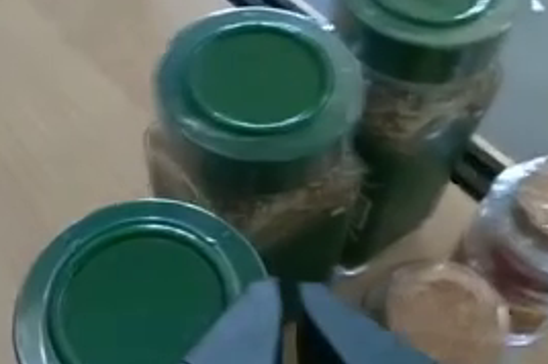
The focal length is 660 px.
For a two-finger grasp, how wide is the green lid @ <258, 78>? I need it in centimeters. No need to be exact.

Approx. 4 cm

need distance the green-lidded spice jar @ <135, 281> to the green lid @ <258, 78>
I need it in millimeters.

Approx. 52 mm

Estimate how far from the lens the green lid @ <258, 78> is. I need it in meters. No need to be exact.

Approx. 0.14 m

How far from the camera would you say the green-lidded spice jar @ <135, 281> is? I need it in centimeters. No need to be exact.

Approx. 12 cm

